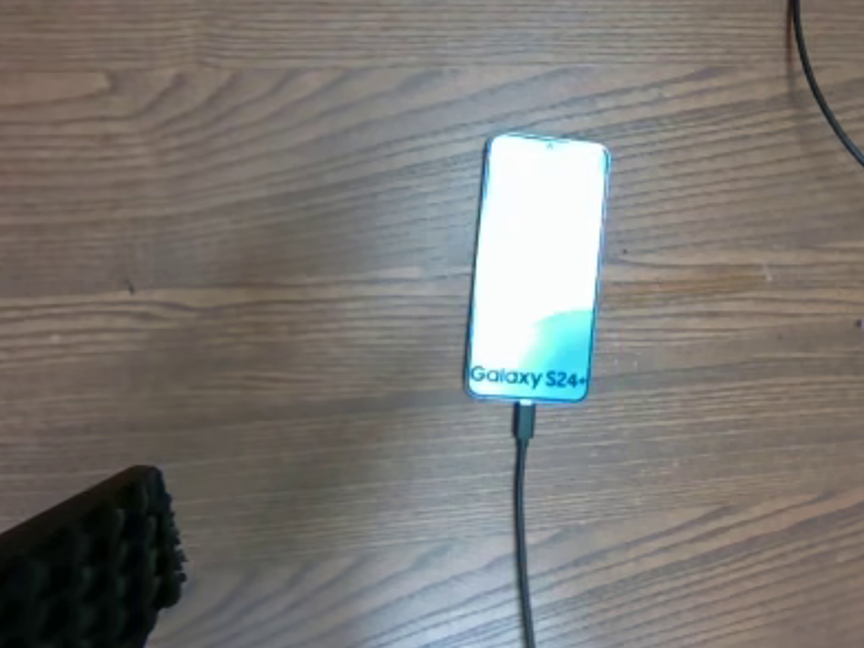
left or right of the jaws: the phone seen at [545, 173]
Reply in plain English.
That's right.
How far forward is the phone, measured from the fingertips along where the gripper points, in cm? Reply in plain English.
Close to 34.2 cm.
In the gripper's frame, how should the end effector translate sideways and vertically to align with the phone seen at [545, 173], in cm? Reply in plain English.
Move 1.5 cm right and 7.5 cm down.
